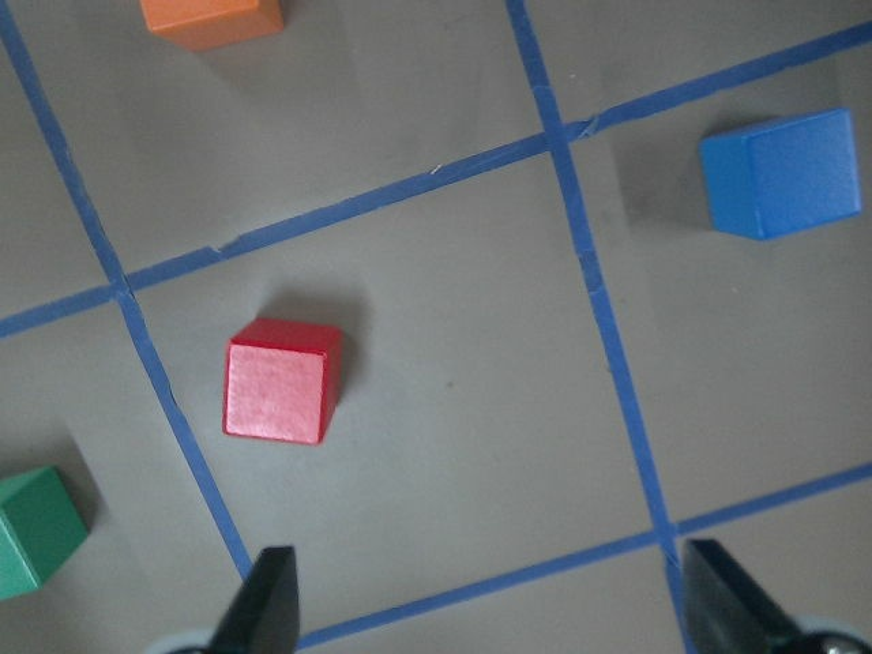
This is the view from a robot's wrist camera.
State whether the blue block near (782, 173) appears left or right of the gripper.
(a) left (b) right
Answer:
(b)
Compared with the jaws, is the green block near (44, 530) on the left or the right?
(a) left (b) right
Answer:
(a)
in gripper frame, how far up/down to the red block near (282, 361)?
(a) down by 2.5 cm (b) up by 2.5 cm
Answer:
(b)
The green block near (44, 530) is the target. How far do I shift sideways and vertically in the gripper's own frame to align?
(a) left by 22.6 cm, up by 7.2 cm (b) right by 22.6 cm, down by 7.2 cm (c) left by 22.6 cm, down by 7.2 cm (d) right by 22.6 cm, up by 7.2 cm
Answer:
(c)
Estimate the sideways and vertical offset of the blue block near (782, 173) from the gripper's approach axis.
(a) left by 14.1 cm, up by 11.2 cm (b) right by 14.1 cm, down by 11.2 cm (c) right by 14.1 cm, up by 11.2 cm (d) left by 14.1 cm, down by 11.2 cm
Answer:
(c)
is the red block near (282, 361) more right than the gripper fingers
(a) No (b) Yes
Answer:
(a)
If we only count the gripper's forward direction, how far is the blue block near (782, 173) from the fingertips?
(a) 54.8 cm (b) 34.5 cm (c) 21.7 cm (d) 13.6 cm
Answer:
(d)
